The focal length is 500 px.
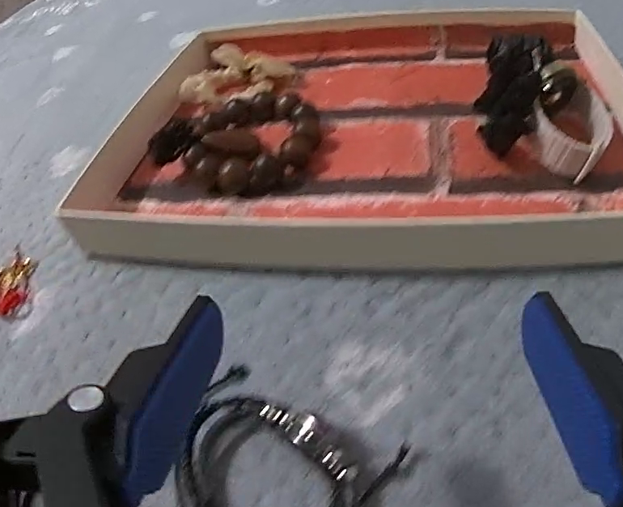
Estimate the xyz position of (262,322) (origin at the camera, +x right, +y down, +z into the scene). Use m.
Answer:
(-0.023, 0.032, 0.229)

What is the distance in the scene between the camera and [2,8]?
4.914 ft

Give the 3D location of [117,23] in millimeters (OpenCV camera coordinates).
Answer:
(-280, -305, 604)

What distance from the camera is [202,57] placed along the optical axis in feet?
1.345

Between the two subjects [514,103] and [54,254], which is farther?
[54,254]

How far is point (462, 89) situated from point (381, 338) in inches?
8.02

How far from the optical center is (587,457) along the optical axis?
0.072 meters

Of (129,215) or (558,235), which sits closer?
(558,235)

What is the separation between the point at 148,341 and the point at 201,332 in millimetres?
142

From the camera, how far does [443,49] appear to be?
1.221 feet

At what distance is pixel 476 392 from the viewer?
18.5cm

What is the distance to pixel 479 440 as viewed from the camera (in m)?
0.171

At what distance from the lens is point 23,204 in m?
0.336

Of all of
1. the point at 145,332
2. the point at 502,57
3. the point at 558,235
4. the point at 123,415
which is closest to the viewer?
the point at 123,415

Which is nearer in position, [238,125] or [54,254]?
[54,254]

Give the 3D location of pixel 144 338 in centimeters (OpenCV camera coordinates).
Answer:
(-8.2, 4.4, 23.5)

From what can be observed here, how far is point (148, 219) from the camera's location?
9.43 inches

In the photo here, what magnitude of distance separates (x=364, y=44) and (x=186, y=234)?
0.797 ft

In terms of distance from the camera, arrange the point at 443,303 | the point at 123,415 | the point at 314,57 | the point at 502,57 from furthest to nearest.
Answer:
the point at 314,57 > the point at 502,57 > the point at 443,303 > the point at 123,415

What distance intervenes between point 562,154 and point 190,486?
23.4 centimetres

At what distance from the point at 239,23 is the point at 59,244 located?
33.5 centimetres

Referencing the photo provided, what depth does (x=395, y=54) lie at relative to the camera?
0.379m

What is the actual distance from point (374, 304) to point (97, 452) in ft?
0.541
